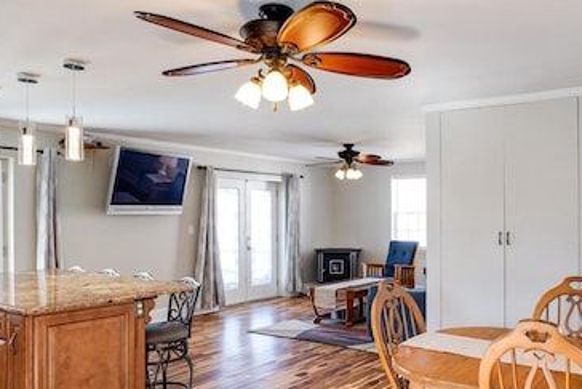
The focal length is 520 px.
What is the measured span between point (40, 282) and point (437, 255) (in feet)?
10.1

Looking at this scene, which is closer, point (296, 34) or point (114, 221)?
point (296, 34)

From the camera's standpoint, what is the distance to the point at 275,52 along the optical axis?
2449 mm

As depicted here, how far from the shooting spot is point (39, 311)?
9.49ft

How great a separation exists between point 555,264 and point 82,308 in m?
3.31

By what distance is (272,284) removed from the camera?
8868mm

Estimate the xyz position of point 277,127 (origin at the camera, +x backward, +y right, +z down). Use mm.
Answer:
(-5758, -119, -721)

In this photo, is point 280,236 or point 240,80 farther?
point 280,236

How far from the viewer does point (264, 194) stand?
8.85m

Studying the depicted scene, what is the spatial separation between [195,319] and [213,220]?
142cm

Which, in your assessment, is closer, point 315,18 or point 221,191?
point 315,18

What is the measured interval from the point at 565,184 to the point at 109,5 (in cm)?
328

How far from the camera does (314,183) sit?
31.4 ft

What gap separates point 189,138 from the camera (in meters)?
6.79

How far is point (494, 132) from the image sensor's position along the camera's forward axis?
4152mm

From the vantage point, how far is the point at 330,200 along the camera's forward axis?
9861 millimetres

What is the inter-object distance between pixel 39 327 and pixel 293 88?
1856 mm

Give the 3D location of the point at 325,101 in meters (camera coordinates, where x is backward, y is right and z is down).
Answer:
(-4.44, 0.31, -0.78)

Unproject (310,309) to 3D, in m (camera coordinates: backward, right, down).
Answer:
(-7.54, 0.31, 1.70)

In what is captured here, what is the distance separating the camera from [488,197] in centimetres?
417

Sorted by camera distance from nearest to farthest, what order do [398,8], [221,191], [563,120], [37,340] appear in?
[398,8], [37,340], [563,120], [221,191]

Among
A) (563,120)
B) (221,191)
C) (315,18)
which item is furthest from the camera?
(221,191)

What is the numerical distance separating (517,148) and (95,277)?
345 centimetres
